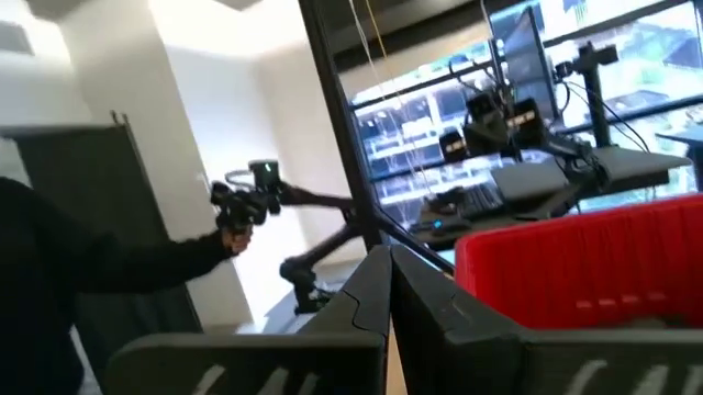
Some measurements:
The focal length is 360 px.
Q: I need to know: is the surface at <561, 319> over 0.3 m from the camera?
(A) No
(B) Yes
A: B
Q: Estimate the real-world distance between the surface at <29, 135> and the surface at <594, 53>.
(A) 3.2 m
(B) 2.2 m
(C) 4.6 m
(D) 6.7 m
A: A
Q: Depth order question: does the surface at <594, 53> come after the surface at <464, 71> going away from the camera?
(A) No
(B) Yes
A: A
